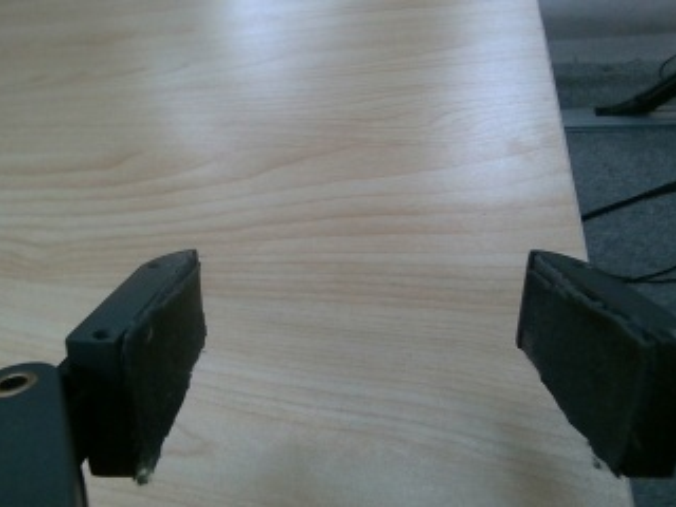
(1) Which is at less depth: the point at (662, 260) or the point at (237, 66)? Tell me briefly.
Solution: Looks like the point at (237, 66).
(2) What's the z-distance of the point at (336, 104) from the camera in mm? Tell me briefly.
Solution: About 237 mm.
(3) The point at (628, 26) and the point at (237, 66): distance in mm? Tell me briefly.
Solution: 2043 mm or so.
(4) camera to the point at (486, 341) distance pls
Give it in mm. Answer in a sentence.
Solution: I'd say 137 mm.
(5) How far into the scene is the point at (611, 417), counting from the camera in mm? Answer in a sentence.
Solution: That's 73 mm.
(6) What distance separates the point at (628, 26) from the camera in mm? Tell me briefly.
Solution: Estimated at 1777 mm.
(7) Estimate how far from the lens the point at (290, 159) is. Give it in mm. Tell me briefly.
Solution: Roughly 211 mm.
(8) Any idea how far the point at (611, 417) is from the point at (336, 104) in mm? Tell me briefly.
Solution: Looks like 198 mm.
